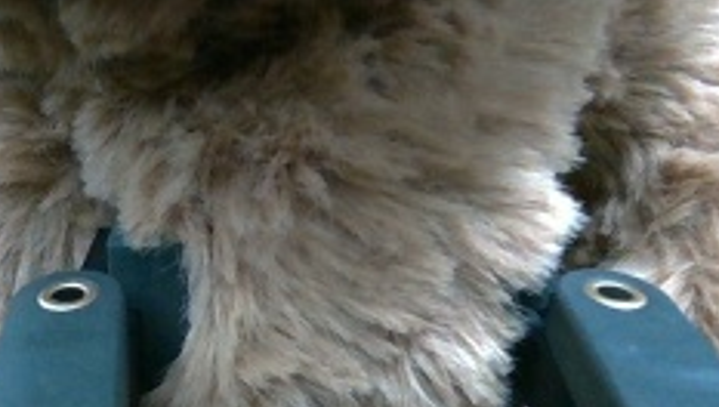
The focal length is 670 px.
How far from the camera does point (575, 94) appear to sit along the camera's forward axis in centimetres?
8.7

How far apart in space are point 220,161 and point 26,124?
3.2cm

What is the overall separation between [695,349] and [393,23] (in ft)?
0.154

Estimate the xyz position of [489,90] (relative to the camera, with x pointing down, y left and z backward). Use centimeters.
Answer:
(-1.3, -1.5, -8.3)

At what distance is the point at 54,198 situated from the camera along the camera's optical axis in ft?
0.288

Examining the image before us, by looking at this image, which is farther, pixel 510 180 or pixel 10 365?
pixel 510 180

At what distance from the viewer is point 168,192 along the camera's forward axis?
76mm

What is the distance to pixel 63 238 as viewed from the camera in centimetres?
8.7

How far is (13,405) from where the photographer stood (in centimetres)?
5.4

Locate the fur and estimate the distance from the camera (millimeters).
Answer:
(334, 309), 76 millimeters

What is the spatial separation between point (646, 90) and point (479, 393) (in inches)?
2.22

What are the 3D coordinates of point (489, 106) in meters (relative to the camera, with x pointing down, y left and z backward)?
(-0.012, -0.015, -0.083)

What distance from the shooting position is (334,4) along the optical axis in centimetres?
8.0

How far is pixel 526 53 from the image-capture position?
85 millimetres

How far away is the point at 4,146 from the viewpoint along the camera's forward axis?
0.086 m

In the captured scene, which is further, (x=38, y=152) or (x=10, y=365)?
(x=38, y=152)

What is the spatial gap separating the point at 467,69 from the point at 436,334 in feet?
0.103
